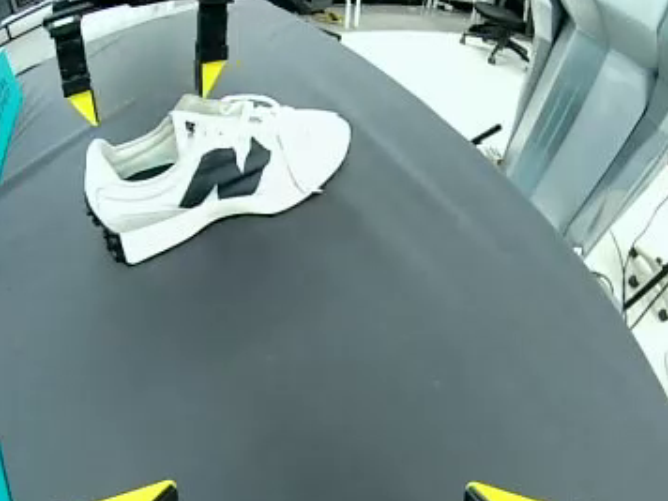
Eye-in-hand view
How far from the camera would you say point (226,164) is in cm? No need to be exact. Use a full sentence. Looking through the camera, point (226,164) is about 36 cm away.
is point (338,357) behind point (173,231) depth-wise no
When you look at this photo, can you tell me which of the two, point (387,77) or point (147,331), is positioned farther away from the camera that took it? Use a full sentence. In this photo, of point (387,77) and point (147,331), the more distant one is point (387,77).
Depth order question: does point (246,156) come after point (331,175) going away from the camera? no
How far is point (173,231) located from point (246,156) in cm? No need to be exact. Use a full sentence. The distance separating point (173,231) and point (246,156) is roughly 10 cm.
